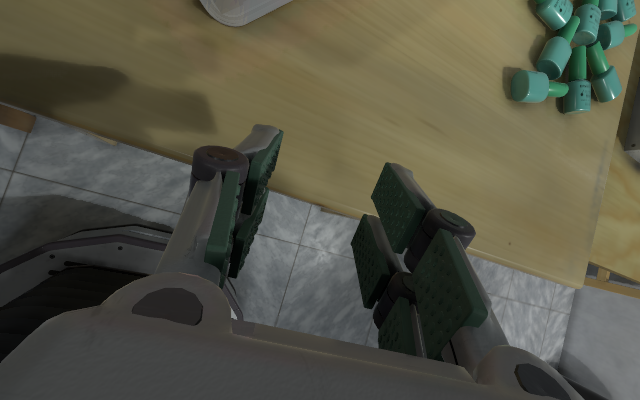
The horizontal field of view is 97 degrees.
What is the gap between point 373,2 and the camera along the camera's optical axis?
0.235m

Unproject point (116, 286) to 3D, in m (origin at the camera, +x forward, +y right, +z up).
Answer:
(0.512, -0.366, -0.155)

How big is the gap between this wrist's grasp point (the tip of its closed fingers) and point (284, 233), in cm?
89.0

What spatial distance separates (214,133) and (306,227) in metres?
0.855

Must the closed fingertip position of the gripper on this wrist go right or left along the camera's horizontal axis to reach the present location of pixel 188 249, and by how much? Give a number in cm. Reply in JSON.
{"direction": "left", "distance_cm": 2.4}

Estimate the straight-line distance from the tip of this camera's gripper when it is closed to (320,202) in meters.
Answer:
0.097

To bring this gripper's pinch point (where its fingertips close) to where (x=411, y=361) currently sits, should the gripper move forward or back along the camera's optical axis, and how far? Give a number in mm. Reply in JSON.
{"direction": "back", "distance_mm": 84}

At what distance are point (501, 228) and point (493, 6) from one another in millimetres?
230

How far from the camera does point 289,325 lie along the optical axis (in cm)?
102.5

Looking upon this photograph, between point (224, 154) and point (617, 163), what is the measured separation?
2.022ft

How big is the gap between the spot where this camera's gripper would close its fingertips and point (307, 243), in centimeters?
92.4

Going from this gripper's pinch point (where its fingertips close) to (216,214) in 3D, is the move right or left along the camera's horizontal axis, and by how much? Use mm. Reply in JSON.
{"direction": "left", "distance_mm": 22}

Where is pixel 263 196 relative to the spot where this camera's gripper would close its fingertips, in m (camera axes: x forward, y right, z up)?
(0.004, -0.027, 0.006)

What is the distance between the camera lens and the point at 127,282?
0.549 meters

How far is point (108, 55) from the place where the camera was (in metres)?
0.167

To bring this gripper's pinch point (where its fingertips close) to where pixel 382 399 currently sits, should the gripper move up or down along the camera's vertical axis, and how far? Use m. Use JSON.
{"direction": "down", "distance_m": 0.019}

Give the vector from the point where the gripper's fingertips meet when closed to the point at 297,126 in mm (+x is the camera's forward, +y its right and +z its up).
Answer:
(85, -17, 59)

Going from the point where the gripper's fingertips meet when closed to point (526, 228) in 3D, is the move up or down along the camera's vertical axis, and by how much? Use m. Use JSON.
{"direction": "down", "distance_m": 0.029}

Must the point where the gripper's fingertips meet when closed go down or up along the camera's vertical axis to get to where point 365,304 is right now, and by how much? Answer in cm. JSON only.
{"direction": "down", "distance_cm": 3.9}

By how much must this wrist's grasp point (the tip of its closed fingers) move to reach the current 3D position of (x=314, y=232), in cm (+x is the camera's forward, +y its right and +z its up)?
(91.8, -2.0, -11.6)
